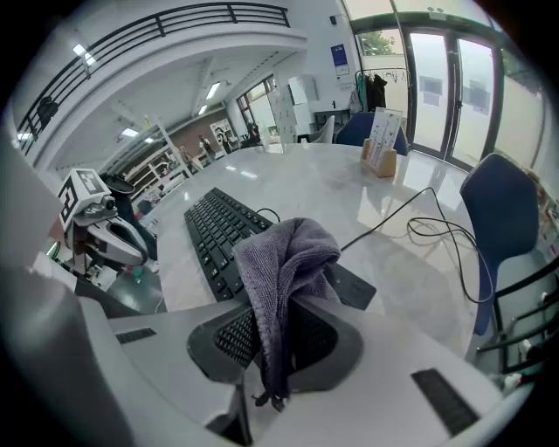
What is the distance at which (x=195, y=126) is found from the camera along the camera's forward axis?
3861 mm

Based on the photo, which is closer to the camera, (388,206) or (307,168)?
(388,206)

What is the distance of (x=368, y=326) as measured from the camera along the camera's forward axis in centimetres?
5.0

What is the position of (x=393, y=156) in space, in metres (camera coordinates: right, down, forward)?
(0.233, -0.146, 0.200)

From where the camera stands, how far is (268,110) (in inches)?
139.65

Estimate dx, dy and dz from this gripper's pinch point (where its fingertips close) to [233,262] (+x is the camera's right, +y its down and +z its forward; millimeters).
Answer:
(-55, -7, 61)

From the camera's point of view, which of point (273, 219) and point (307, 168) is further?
point (307, 168)

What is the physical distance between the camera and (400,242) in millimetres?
137

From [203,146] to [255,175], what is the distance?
5.92 meters

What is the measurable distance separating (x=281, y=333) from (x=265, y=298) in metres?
0.04

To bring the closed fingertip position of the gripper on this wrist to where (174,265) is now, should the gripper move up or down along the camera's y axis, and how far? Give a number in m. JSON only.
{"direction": "down", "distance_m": 0.025}

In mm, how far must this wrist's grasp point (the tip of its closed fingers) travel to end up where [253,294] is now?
25

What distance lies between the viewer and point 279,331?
87 mm

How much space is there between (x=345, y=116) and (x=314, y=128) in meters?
0.80

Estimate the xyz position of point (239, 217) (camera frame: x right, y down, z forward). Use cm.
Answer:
(-7.1, -1.8, 22.6)

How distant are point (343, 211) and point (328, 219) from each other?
0.099 feet

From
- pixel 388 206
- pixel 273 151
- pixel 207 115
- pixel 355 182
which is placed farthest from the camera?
pixel 207 115

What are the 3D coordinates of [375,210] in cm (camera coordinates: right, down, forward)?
(15.3, -2.7, 18.4)

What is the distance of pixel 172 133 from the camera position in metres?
3.56

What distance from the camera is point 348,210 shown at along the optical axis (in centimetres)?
19.9

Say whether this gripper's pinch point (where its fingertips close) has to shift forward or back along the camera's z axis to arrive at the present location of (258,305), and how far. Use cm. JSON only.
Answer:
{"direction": "back", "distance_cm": 2.4}

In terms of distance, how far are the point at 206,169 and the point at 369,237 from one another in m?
0.92

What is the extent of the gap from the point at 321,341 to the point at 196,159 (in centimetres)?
627.5

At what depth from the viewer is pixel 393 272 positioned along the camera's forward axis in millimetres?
118

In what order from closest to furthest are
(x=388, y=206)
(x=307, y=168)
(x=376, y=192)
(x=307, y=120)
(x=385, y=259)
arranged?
(x=385, y=259), (x=388, y=206), (x=376, y=192), (x=307, y=168), (x=307, y=120)

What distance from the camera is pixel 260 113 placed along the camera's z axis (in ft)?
12.59

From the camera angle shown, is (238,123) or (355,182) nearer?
(355,182)
